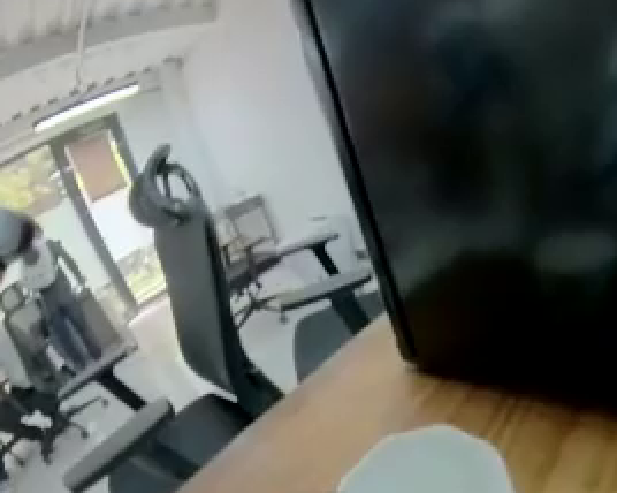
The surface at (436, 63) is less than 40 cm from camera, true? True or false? true
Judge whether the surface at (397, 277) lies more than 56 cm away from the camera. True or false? false
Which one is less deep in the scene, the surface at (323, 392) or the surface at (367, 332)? surface at (323, 392)
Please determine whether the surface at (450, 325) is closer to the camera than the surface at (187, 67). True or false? true
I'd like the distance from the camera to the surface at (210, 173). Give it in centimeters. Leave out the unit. 485.8
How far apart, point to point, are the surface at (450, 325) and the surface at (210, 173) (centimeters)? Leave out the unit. 488.1
